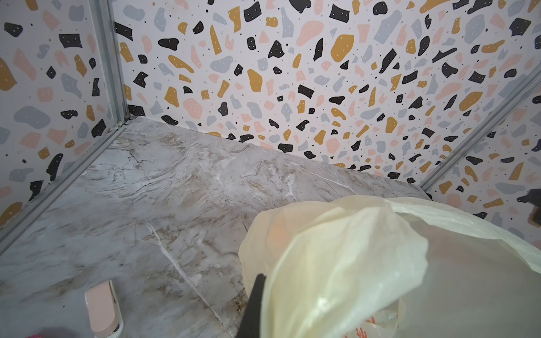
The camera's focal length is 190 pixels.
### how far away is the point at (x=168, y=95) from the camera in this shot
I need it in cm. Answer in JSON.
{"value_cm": 55.3}

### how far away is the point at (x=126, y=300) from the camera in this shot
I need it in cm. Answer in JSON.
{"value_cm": 26.1}

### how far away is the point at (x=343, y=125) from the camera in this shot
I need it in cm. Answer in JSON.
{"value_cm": 65.9}

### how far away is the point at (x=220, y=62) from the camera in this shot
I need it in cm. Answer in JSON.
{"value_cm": 51.4}

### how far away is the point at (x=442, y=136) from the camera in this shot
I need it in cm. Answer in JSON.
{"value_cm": 70.7}

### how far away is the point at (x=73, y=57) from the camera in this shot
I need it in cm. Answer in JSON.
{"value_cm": 39.0}

